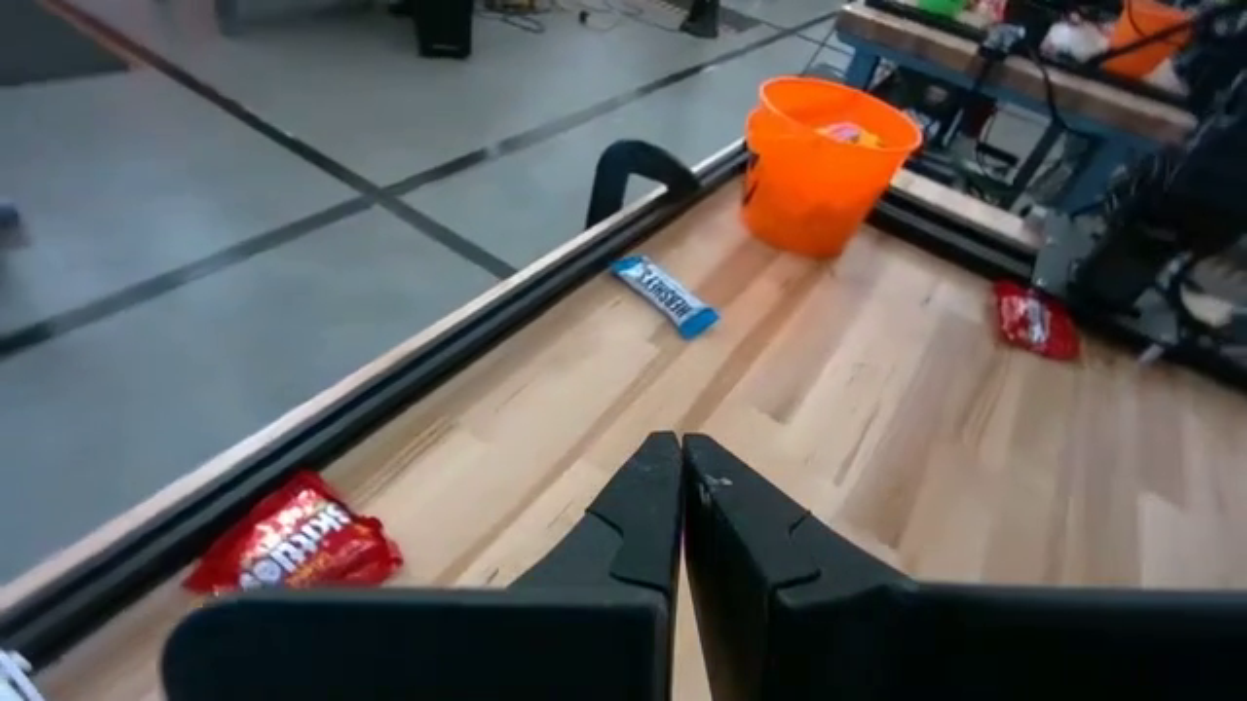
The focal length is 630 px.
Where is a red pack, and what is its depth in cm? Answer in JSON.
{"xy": [1033, 320], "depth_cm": 55.5}
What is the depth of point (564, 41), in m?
3.593
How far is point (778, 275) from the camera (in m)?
0.551
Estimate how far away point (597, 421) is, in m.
0.390
